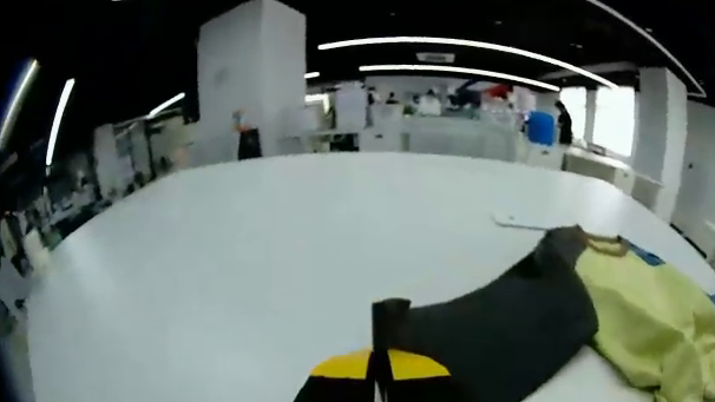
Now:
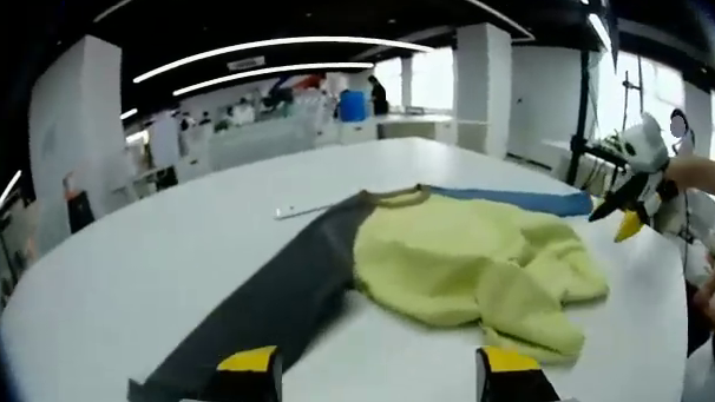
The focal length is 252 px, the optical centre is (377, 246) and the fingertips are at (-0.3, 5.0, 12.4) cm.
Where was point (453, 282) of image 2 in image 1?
[651, 346]
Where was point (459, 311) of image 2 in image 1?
[648, 375]
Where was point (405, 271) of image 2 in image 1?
[618, 322]
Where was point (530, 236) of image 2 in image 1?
[697, 322]
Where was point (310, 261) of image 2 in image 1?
[540, 282]
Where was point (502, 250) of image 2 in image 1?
[683, 328]
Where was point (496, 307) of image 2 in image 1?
[674, 381]
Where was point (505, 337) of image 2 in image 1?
out of view
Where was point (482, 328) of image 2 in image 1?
[656, 396]
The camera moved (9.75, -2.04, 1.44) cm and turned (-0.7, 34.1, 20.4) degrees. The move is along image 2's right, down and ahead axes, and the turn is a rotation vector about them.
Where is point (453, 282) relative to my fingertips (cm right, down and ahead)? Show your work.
Match in image 1: (651, 346)
Lens distortion: too large to triangulate
Depth by eye ≈ 21.8 cm
Right of the camera ≈ 6.9 cm
Down from the camera ≈ 3.3 cm
Offset = (right, down, depth) − fingertips = (6.9, 3.3, 21.8) − (-0.3, 5.0, 12.4) = (7.2, -1.7, 9.4) cm
Between the fingers? no
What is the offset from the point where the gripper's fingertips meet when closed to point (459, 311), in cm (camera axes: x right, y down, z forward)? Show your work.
Match in image 1: (648, 375)
Lens distortion: large, but it mostly cancels out here
Without the rotation = (648, 375) rotated by (0.7, -34.1, -20.4) degrees = (453, 283)
Disparity in y = 283 − 311 = -28 px
Pixels from centre = 283 − 246 = 37 px
Depth = (focal length × move down − pixels from centre × move ahead) / disparity = (252 × (-2.04) − 37 × 1.44) / (-28) = (-514.08 − 53.28) / (-28) = -567.36 / (-28) = 20.3 cm
Right of the camera ≈ 7.0 cm
Down from the camera ≈ 5.6 cm
Offset = (right, down, depth) − fingertips = (7.0, 5.6, 20.3) − (-0.3, 5.0, 12.4) = (7.3, 0.6, 7.9) cm
Between the fingers? no
